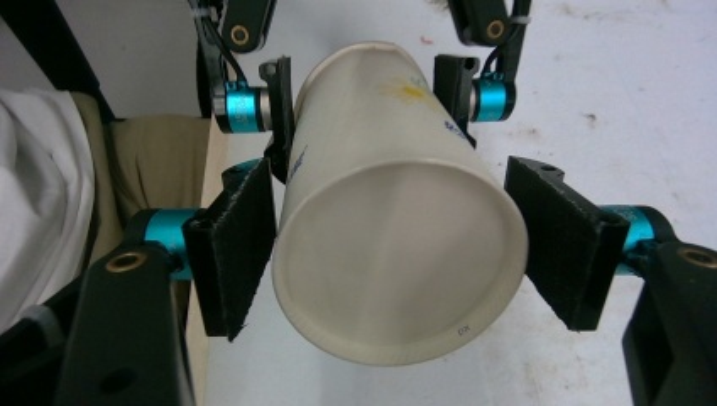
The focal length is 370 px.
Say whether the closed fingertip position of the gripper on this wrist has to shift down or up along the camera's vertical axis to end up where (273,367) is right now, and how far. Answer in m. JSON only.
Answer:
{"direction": "down", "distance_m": 0.074}

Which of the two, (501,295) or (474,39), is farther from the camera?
(474,39)

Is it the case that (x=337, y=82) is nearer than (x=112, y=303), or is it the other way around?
(x=112, y=303)

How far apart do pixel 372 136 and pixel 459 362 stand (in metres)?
0.16

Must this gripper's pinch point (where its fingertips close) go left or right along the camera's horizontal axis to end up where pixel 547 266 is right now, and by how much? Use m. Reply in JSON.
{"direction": "right", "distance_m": 0.035}

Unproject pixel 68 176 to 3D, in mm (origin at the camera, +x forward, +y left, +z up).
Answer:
(278, 221, 21)

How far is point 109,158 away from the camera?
1.069 feet

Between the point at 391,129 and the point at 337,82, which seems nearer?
the point at 391,129

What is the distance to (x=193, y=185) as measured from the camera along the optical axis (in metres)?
0.34

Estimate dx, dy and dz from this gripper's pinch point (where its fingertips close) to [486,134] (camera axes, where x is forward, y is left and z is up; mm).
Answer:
(143, -81, 57)

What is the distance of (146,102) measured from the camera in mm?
1080

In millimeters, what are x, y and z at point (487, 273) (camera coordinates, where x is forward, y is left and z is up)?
(81, -29, -15)

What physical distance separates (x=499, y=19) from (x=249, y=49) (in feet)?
0.26

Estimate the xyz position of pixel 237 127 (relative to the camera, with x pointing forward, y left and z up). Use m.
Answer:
(0.126, 0.041, 0.026)

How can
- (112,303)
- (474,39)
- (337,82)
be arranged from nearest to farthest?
(112,303) < (337,82) < (474,39)

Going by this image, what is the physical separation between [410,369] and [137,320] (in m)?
0.16

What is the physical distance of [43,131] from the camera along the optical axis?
0.944 feet

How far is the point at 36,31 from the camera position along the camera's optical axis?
36.8cm

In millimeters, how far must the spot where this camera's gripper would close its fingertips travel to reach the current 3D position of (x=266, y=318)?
113

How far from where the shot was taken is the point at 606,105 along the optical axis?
27.5cm

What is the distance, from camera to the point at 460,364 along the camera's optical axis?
189mm

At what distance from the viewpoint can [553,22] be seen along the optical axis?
1.029ft

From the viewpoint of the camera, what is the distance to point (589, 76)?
0.944ft

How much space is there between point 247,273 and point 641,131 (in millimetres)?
303

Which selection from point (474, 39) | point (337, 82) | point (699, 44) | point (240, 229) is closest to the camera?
point (240, 229)

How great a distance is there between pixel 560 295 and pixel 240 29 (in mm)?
111
